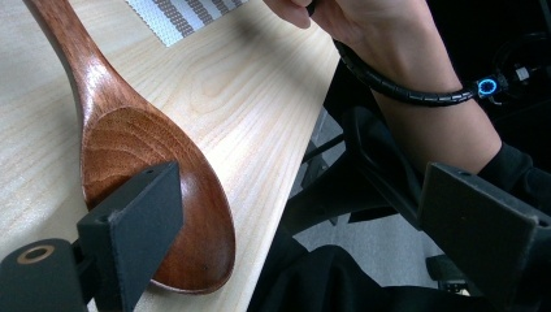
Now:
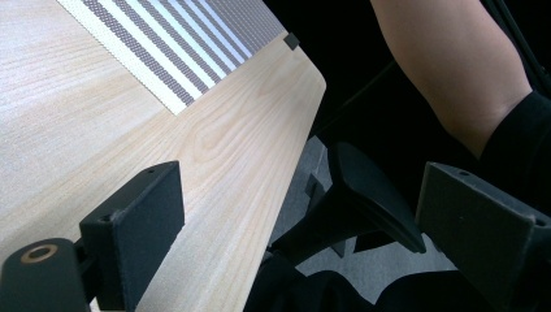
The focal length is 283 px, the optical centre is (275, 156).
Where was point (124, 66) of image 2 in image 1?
out of view
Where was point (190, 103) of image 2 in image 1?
[188, 33]
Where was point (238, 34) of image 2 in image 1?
out of view
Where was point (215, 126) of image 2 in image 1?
[219, 68]
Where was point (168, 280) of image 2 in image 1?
hidden
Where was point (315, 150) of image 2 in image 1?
hidden
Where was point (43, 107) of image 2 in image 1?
out of view
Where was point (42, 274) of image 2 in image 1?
on the gripper
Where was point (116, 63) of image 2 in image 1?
out of view
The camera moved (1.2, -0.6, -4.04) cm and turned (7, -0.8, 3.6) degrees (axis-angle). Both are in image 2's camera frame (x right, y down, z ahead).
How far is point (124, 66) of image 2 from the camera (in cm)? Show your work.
Match in image 1: out of view, so can't triangulate
Depth ≈ 16.6 cm
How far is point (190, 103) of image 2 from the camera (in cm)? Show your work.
Match in image 1: (188, 33)
Lens distortion: small
Without the rotation = (188, 33) rotated by (-7, 0.8, -3.6) degrees = (190, 78)
Disparity in y = 78 - 103 = -25 px
Pixels from centre = 78 - 156 = -78 px
Depth = (focal length × move down - pixels from centre × move ahead) / disparity = (283 × (-0.6) - (-78) × (-4.04)) / (-25) = (-169.8 - 315.12) / (-25) = -484.92 / (-25) = 19.4 cm
